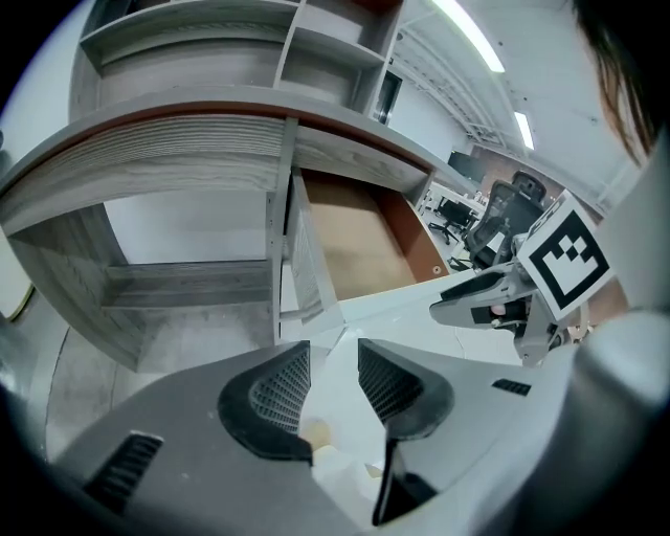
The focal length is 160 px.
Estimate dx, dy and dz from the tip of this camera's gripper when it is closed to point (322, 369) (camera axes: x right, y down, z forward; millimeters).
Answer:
(-52, 362, 461)

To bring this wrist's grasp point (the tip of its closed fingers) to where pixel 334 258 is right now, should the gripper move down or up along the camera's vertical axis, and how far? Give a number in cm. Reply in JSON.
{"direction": "up", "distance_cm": 6.3}

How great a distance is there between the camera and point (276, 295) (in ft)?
0.85

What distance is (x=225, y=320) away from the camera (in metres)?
0.60

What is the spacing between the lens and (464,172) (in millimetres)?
1614

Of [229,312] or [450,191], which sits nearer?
[229,312]

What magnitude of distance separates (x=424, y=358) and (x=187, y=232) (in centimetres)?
55.1

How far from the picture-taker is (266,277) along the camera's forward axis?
19.26 inches

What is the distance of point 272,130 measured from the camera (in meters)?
0.11

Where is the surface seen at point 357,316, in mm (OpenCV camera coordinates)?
(12, 27, 80)

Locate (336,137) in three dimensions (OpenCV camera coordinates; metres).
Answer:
(0.003, -0.132, 0.137)

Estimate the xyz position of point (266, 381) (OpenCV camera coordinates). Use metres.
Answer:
(-0.032, 0.054, 0.061)

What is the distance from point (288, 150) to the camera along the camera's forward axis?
127 millimetres

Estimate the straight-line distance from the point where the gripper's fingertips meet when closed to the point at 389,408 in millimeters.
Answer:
55

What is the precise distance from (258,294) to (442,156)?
4.54 meters

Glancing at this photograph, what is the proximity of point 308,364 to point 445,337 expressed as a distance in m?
1.09

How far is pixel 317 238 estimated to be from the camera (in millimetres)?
126

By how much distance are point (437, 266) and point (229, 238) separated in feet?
1.63

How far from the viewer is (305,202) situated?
14.3 cm

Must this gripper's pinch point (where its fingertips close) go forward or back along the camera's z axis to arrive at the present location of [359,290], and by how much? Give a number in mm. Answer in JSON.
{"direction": "forward", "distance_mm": 77}

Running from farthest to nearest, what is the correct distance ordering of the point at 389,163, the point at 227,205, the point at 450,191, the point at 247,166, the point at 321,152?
the point at 450,191 > the point at 227,205 > the point at 389,163 > the point at 321,152 > the point at 247,166

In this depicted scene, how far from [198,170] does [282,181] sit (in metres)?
0.08

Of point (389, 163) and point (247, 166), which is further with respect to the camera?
point (389, 163)

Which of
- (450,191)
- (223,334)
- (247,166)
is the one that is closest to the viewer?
(247,166)

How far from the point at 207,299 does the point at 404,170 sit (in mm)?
557

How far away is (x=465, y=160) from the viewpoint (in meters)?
1.57

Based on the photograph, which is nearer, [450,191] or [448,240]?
[450,191]
